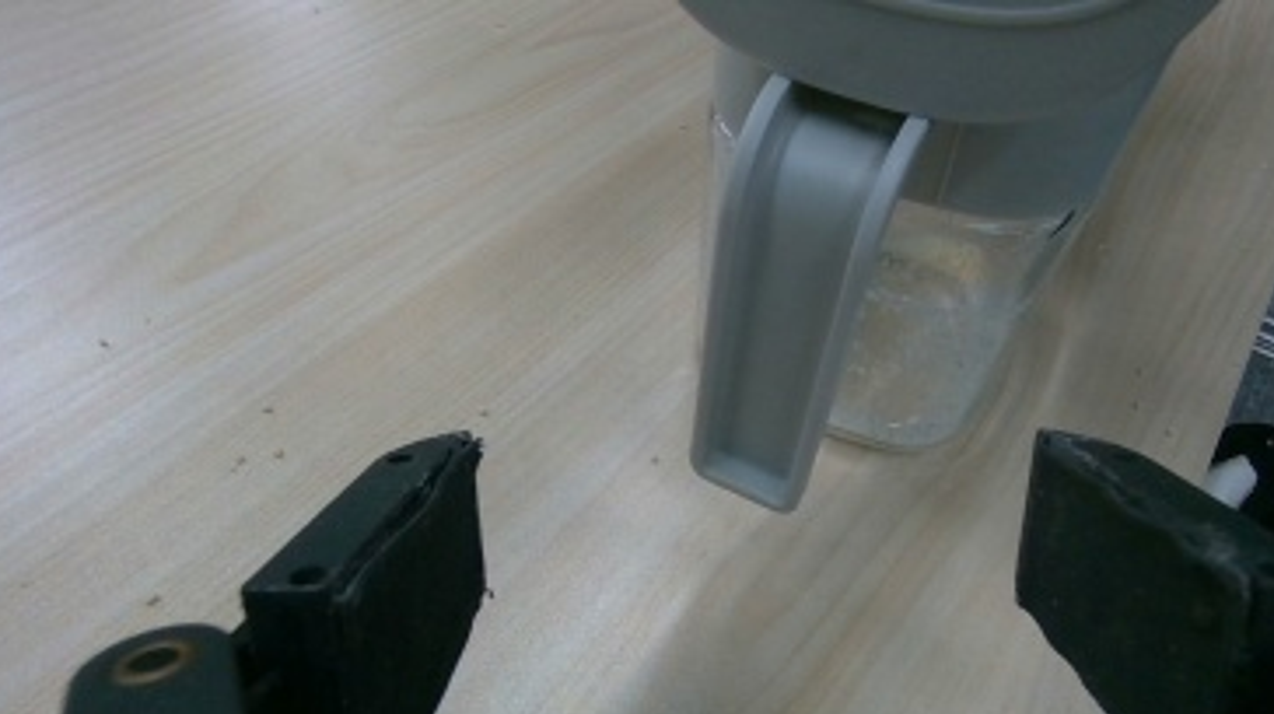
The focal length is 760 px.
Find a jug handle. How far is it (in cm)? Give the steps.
Position in the image: (824, 152)
Edge pixels: (710, 267), (856, 317)
Size in the image = sqrt((856 - 710)^2 + (317 - 267)^2) = 154 px
Physical size: about 2.3 cm
Depth = focal length * physical size / size in the image = 760 * 2.3 / 154 = 11.4 cm
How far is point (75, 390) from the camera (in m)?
0.18
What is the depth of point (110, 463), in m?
0.17
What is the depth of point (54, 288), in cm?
20.1
